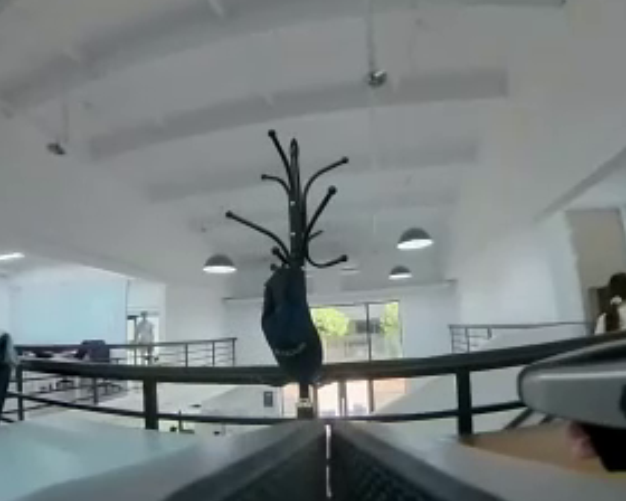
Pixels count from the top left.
Find which of the spot at 446,280 and the spot at 130,142 lies farther from the camera. Return JSON.
Answer: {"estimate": "spot at 446,280"}
What's nearer the camera in this picture, the spot at 103,7 or the spot at 325,112? Return JSON.
Answer: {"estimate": "spot at 103,7"}
Between the spot at 490,90 and the spot at 479,157, which is further from where the shot was taken? Return JSON.
Answer: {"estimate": "spot at 479,157"}
Give me the depth of the spot at 457,7. Measure in m. Return JSON.
Answer: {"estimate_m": 2.34}
need distance the spot at 490,90 to the spot at 103,7
Measure in m. Return JSON.
Answer: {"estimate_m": 4.09}
Estimate the true distance between the spot at 479,157 and the spot at 446,280. Measure in m. Return JSON.
Answer: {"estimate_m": 3.29}
Distance, the spot at 457,7 to the spot at 325,112, in m? Return JSON.
Answer: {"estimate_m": 1.89}
